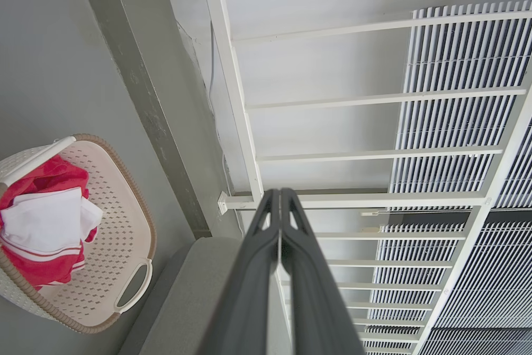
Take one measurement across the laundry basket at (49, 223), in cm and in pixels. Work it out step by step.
Actual span ≈ 29.4 cm
Edges: (2, 160), (119, 316)
Span in the image = √((119 − 2)² + (316 − 160)²) = 195 px
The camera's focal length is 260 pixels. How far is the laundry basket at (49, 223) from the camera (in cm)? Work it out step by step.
Depth = focal length × actual span ÷ span in the image = 260 × 29.4 ÷ 195 = 39.2 cm
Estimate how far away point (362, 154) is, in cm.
86.2
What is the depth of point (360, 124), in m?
1.048
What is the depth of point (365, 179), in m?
1.157
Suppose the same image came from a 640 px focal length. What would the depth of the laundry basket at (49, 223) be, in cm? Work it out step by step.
Depth = focal length × actual span ÷ span in the image = 640 × 29.4 ÷ 195 = 96.5 cm
